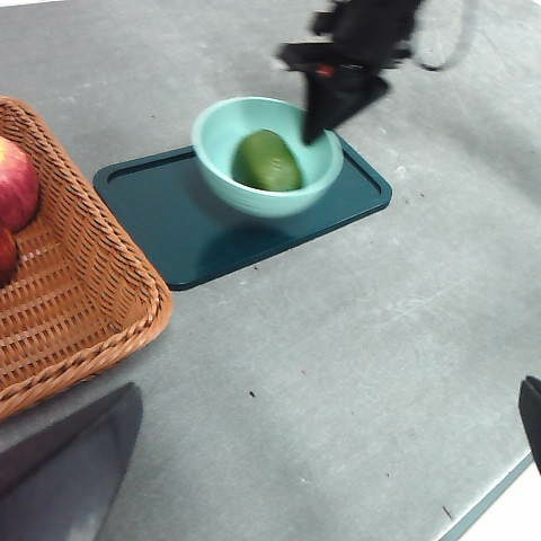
Between the wicker basket located at 65,304 and the avocado located at 266,161, which is further from where the shot was taken?
the avocado
Please estimate how far the dark tray located at 156,215 lies from the teal bowl located at 216,124.
about 0.10m
Can you estimate how wide the teal bowl located at 216,124 actually is?
about 0.13m
